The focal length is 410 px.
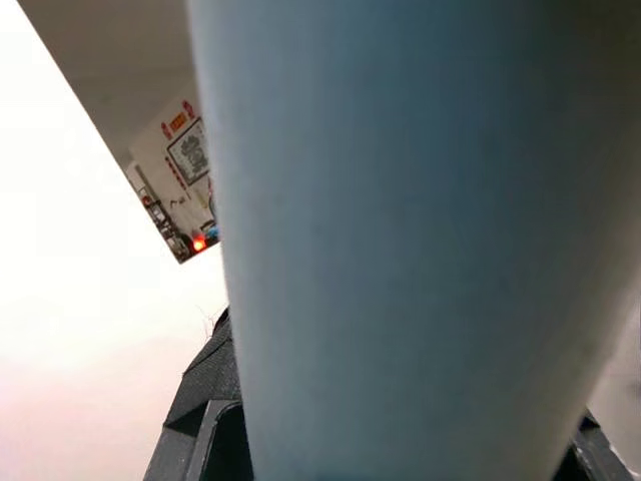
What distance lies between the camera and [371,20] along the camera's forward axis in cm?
3.8

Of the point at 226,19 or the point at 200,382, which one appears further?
the point at 200,382

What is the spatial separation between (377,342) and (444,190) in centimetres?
2.1

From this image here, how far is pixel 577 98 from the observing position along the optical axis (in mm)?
41

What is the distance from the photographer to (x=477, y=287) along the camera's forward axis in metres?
0.048

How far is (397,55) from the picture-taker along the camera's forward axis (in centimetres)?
3.9

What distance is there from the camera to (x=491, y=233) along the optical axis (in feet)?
0.148

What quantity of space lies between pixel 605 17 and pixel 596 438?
0.207 feet

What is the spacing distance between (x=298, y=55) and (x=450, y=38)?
1.5 centimetres

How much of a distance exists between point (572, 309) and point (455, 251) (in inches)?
0.78

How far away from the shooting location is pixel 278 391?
0.058 m

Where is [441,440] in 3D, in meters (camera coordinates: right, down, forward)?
(0.017, 0.029, 0.058)

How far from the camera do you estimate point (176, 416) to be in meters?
0.064

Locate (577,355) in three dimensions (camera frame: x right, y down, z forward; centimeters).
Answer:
(3.6, 1.7, 5.6)

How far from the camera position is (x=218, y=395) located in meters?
0.066

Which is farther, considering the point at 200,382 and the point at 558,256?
the point at 200,382

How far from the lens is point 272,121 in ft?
0.143

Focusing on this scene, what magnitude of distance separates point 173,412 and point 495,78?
65 mm

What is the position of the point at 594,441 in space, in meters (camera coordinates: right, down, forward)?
(0.045, 0.034, 0.066)
